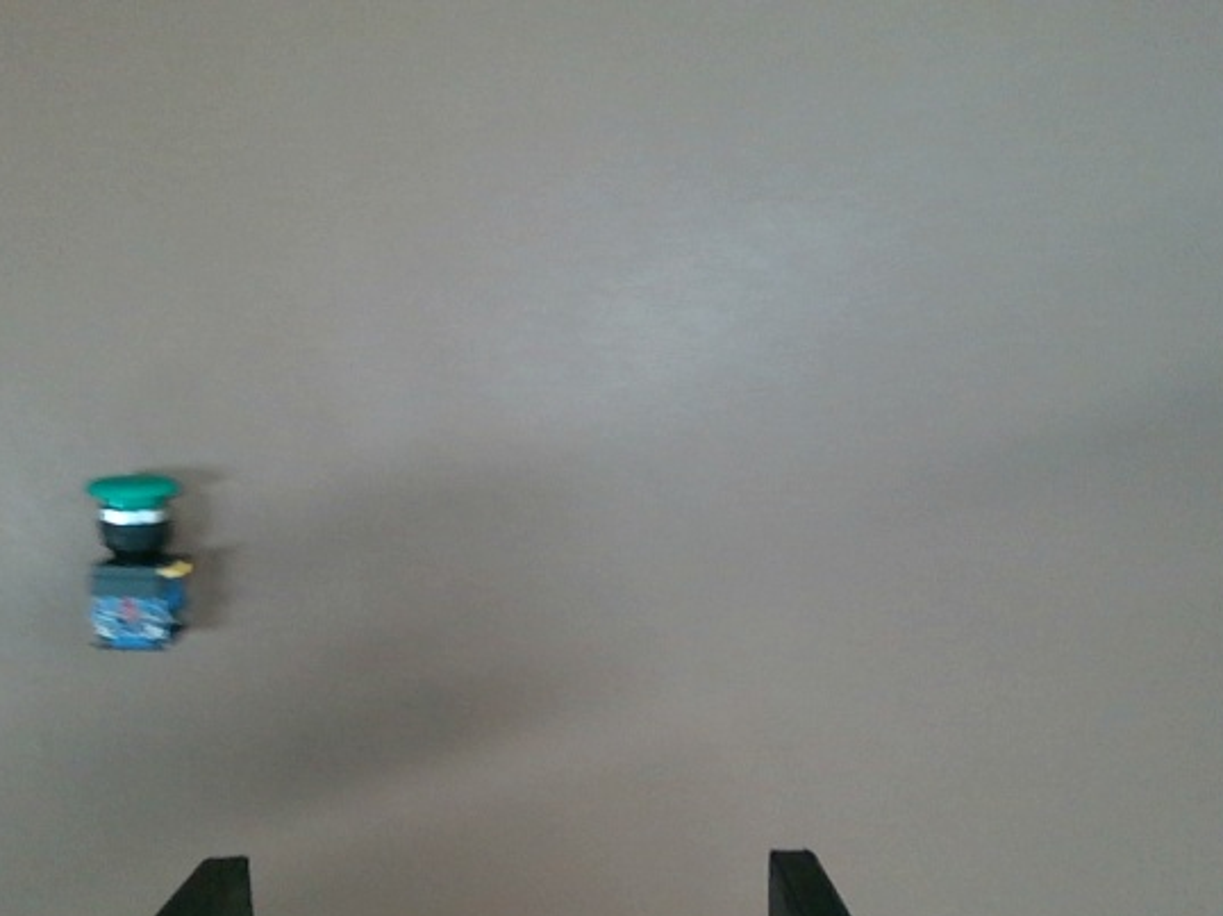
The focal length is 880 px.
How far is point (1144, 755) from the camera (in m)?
0.47
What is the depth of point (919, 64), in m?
0.40
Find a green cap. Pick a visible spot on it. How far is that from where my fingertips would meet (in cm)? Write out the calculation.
Where the fingertips would meet: pixel (511, 869), depth ≈ 16.4 cm
Green cap: pixel (137, 489), depth ≈ 39.9 cm
Forward = object depth - fingertip depth = 39.9 - 16.4 = 23.5 cm
Right of the fingertips ≈ -18.6 cm
Down from the fingertips ≈ -8.7 cm
Distance = √(forward² + right² + down²) = √(23.5² + (-18.6)² + (-8.7)²) = 31.2 cm
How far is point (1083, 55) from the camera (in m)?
0.41
